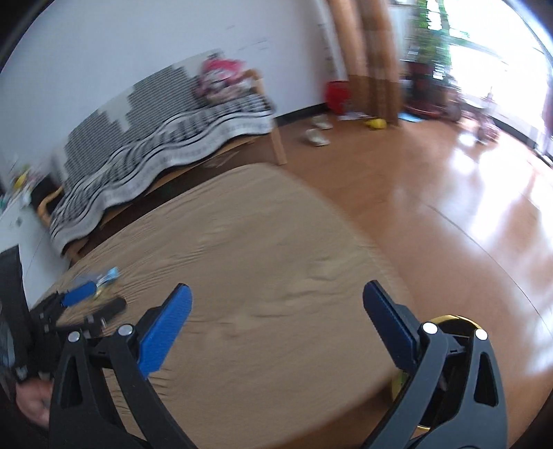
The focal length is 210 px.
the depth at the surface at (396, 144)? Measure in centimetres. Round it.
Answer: Roughly 125 cm.
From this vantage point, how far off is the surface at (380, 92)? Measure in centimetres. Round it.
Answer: Around 134 cm.
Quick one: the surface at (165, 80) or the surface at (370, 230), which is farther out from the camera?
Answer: The surface at (165, 80) is farther.
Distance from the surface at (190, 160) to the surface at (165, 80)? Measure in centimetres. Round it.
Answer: Roughly 82 cm.
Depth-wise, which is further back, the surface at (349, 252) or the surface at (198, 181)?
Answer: My answer is the surface at (198, 181).
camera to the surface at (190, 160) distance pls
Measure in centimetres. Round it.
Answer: Roughly 100 cm.
